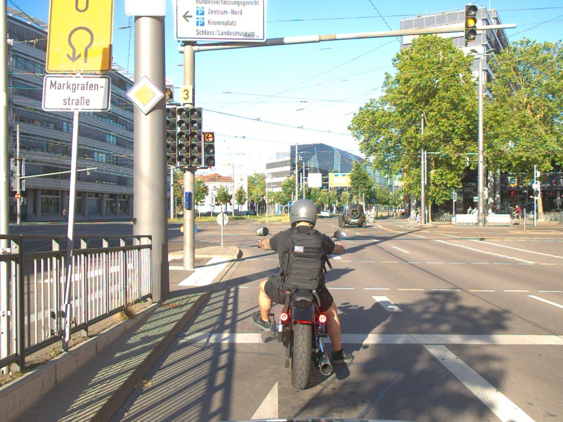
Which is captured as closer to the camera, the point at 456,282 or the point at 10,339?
the point at 10,339

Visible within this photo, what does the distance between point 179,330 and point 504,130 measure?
5930 centimetres

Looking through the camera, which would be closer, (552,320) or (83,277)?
(552,320)

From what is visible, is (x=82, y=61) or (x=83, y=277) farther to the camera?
(x=83, y=277)

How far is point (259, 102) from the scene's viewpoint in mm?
25674

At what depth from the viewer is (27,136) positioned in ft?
244

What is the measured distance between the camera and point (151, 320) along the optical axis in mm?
7196

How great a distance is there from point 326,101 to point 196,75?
1335 centimetres

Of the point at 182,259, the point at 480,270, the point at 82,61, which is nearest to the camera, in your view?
the point at 82,61

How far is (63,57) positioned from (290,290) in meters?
2.93

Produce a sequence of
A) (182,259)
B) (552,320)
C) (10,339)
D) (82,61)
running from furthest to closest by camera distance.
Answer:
1. (182,259)
2. (552,320)
3. (82,61)
4. (10,339)

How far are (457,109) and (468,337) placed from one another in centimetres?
5803

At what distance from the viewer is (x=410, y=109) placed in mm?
71407

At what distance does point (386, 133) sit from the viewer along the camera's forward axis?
216 ft

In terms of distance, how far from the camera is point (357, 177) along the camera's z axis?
74.5 m

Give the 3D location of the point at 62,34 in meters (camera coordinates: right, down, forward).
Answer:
(-2.02, -1.55, 5.28)

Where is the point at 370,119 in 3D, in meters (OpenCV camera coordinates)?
(9.99, -9.85, 63.73)

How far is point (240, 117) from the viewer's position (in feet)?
85.3

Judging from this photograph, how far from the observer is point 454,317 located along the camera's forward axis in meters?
8.21

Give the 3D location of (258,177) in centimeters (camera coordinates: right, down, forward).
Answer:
(-304, -424, 7465)

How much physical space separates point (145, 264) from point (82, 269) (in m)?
6.28

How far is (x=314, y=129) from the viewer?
3343 cm

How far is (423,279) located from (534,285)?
2.28m
